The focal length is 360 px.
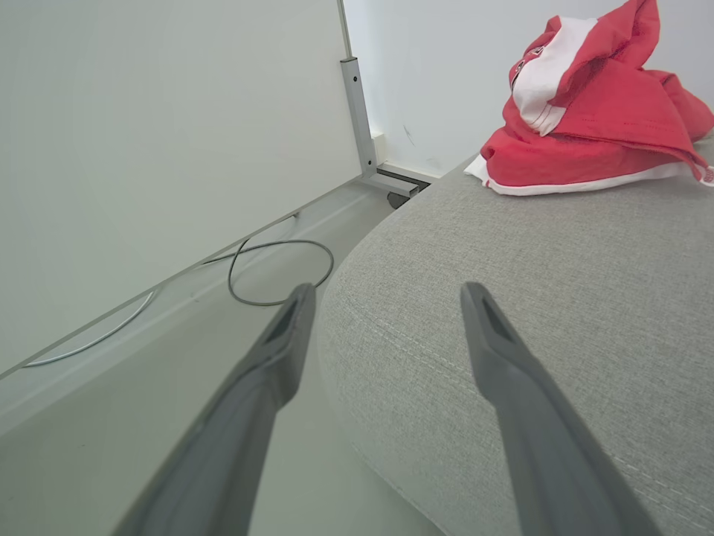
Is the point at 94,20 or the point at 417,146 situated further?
the point at 417,146

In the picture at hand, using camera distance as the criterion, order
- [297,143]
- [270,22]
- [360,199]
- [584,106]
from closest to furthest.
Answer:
[584,106] → [270,22] → [297,143] → [360,199]

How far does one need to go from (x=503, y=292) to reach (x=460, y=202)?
0.427 feet

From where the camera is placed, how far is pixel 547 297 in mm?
236

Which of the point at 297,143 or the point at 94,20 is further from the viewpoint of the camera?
the point at 297,143

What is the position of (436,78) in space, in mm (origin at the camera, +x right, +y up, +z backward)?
(194, 456, -874)

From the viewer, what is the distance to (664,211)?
260 millimetres

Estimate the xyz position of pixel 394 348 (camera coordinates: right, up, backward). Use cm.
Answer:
(2.8, -6.0, -26.5)

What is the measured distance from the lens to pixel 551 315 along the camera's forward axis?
0.227 metres

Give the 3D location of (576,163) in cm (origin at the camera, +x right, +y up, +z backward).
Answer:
(18.0, 8.6, -28.5)

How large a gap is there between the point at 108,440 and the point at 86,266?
31.6cm

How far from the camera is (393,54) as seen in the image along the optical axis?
91.8 centimetres

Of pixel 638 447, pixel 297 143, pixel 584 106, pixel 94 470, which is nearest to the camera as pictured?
pixel 638 447

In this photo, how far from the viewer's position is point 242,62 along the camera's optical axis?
0.758m

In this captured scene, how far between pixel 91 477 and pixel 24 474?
134 mm

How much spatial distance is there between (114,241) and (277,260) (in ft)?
1.198

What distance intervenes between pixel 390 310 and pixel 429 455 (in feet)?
0.355

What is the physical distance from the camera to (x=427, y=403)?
0.244 m

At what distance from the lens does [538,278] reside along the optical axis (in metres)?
0.249

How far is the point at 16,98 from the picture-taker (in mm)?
561

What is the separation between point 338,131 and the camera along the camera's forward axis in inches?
38.08

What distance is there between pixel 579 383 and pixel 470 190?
0.220m

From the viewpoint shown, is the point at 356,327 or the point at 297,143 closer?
the point at 356,327
